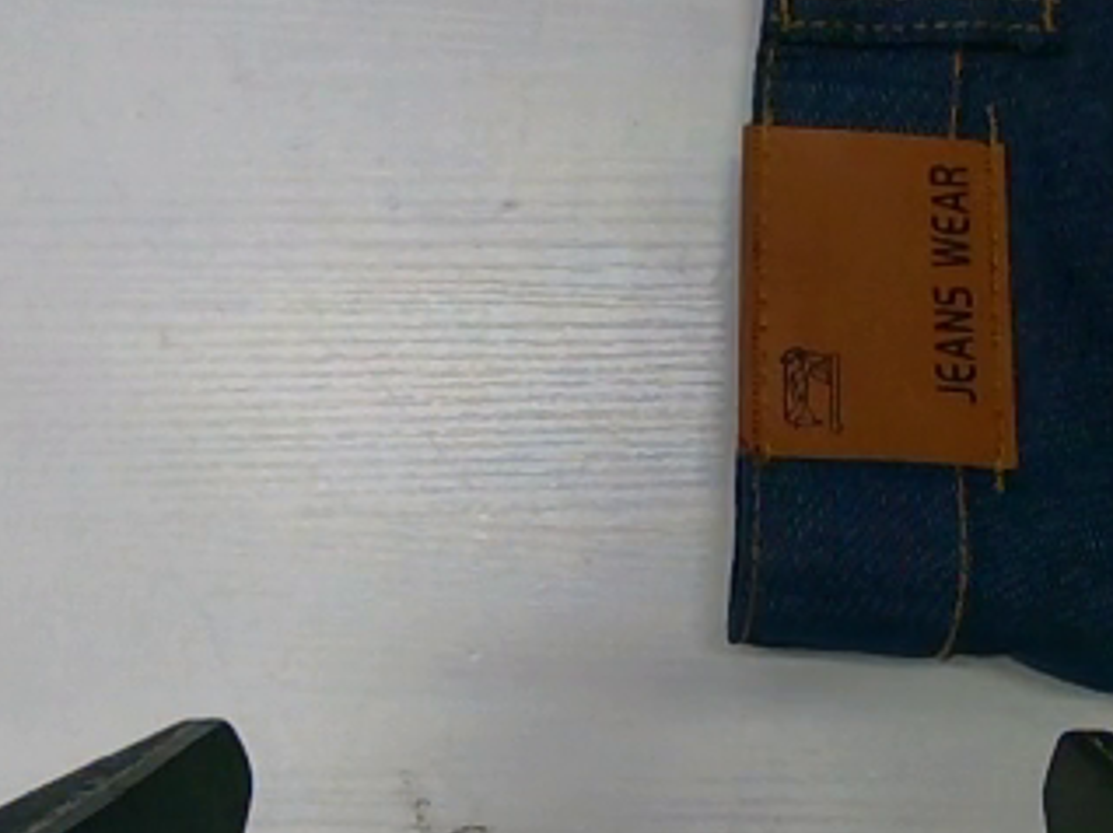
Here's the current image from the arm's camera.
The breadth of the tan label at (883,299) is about 5 centimeters.
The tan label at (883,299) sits 26 centimeters from the camera.
